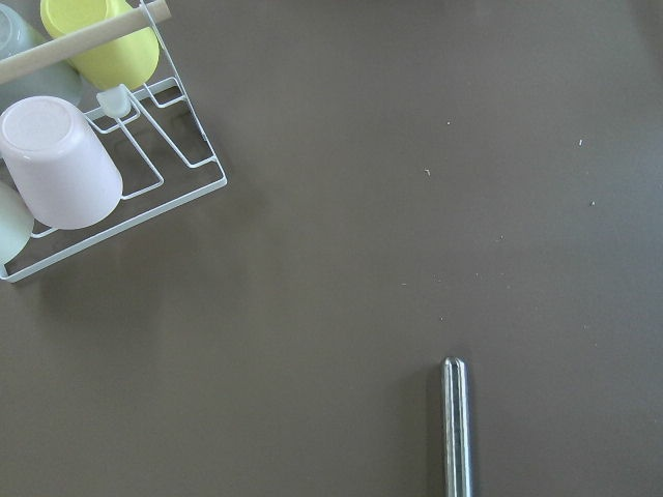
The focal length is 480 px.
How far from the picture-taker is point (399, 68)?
54.1 centimetres

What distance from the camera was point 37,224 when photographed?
1.542 ft

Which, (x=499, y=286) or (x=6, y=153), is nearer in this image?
(x=6, y=153)

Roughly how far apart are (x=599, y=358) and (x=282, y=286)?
31.6 cm

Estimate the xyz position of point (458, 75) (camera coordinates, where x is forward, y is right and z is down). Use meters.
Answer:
(0.543, 0.142, -0.199)

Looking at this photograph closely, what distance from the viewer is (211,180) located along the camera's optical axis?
0.494 metres

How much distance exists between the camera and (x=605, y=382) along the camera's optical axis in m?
0.462

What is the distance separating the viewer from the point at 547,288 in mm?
483

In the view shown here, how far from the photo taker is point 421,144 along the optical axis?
0.518 meters

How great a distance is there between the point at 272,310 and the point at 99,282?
0.168 m

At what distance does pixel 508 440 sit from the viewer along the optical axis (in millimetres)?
443

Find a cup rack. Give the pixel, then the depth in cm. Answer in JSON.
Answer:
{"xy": [114, 101], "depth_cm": 33.8}

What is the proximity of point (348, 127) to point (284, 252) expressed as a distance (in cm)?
15.4

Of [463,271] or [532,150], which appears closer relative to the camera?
[463,271]

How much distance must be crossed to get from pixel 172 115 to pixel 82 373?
271 millimetres

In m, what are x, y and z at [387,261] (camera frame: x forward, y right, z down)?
(0.482, 0.056, 0.010)

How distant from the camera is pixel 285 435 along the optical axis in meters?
0.435

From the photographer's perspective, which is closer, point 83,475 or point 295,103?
point 83,475
